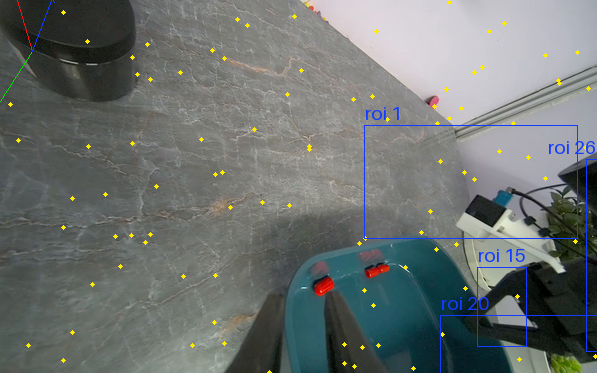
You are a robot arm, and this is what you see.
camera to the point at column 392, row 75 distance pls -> 21.1 inches.
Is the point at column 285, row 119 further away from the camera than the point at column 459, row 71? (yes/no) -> No.
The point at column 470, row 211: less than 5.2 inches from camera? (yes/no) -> No.
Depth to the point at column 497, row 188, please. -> 24.0 inches.
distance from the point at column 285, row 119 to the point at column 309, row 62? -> 4.9 inches.
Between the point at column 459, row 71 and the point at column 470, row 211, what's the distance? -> 18.1 inches.
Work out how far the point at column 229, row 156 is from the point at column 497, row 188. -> 29.7 inches.
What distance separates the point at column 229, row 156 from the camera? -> 8.8 inches.
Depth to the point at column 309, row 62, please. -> 13.4 inches.
